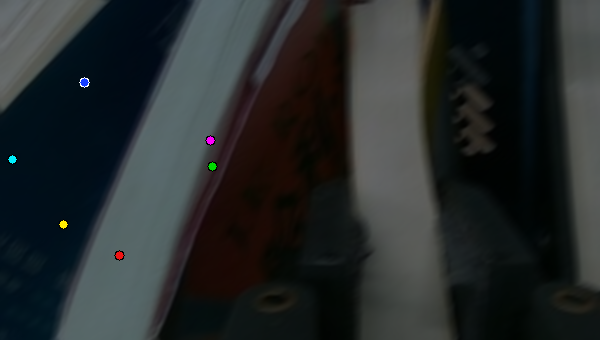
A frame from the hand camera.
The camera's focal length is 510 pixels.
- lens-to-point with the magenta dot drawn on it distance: 9.6 centimetres
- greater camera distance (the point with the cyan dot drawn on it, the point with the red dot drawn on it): the point with the cyan dot drawn on it
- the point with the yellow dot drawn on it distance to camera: 14.5 centimetres
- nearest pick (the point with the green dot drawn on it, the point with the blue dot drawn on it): the point with the green dot drawn on it
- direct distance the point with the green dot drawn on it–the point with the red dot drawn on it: 2.2 centimetres
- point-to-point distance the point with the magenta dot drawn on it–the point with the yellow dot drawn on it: 7.2 centimetres
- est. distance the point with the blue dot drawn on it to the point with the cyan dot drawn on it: 2.8 centimetres
